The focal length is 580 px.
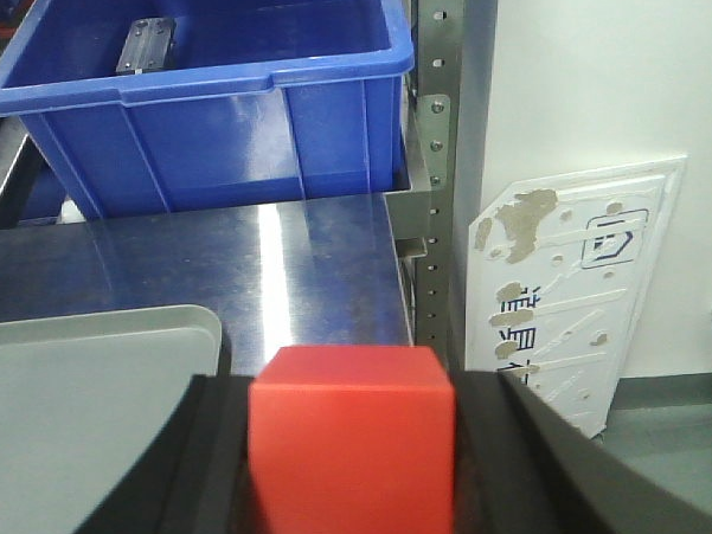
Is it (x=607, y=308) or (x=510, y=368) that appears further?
(x=510, y=368)

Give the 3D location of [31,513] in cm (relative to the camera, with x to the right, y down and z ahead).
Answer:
(-19.4, 14.7, 35.6)

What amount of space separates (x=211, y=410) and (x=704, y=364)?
130.6 centimetres

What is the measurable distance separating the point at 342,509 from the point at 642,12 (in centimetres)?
77.4

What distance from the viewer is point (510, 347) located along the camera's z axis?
3.355 ft

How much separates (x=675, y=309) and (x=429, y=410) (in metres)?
1.124

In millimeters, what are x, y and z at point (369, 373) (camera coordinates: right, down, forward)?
(2, 18, 98)

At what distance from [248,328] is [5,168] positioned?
388mm

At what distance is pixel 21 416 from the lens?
0.404 metres

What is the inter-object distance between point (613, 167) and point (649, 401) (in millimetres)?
647

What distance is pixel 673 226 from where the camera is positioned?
930 millimetres

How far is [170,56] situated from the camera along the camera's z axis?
72.3 cm

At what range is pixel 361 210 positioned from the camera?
549 millimetres

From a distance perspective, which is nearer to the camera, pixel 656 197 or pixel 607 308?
pixel 656 197

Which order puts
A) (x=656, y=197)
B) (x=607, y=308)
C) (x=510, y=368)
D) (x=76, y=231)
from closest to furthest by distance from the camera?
(x=76, y=231)
(x=656, y=197)
(x=607, y=308)
(x=510, y=368)

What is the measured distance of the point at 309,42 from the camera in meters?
0.771

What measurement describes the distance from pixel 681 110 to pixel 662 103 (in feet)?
0.105

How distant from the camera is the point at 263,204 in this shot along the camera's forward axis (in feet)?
1.913

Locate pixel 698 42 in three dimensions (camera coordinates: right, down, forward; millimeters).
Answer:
(422, -278, 730)

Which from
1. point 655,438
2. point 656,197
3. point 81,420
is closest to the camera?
point 81,420

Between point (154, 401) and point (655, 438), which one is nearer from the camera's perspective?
point (154, 401)

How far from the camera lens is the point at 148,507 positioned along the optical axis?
76 millimetres

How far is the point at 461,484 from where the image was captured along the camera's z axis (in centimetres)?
9.3
